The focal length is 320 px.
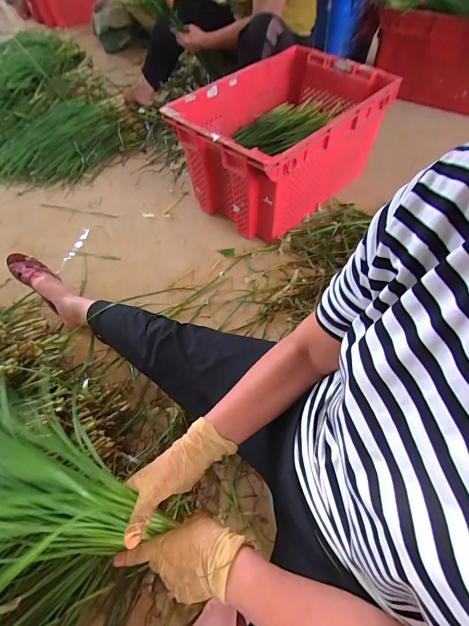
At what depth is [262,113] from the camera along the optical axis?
1166 mm

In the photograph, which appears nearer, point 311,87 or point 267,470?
point 267,470

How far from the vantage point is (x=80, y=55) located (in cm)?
141.7

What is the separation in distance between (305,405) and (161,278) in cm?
66.1

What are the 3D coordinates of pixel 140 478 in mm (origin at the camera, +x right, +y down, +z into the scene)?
(-115, 203, 397)

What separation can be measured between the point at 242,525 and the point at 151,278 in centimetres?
65.1

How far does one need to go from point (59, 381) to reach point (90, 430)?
0.387 feet

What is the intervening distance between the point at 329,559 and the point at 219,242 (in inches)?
33.87

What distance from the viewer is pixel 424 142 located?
1.434m

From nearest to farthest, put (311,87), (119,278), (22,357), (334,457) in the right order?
(334,457) < (22,357) < (119,278) < (311,87)

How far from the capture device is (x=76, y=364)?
32.42 inches

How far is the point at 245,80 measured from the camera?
41.26 inches

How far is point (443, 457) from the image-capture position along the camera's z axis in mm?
197

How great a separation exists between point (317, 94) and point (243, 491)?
123.2 cm

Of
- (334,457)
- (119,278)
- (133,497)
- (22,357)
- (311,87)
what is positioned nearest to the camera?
(334,457)

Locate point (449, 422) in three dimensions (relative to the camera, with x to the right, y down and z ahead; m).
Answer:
(0.132, 0.067, 0.199)

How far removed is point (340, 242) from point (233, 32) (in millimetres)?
952

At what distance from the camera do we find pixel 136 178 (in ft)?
4.041

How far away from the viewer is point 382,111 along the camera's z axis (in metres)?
1.002

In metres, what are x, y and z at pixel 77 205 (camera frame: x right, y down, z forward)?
(-0.548, -0.374, 1.132)

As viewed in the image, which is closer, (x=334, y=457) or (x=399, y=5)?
(x=334, y=457)

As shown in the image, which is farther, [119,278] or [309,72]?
[309,72]

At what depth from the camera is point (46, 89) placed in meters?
1.245
